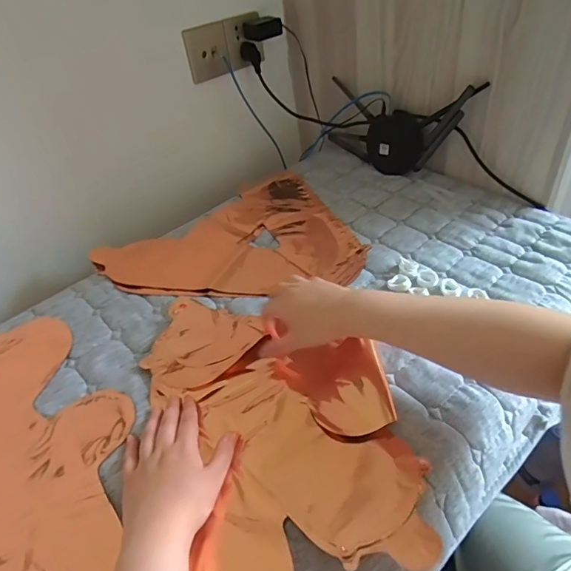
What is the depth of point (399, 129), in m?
0.786
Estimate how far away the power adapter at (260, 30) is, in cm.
85.0
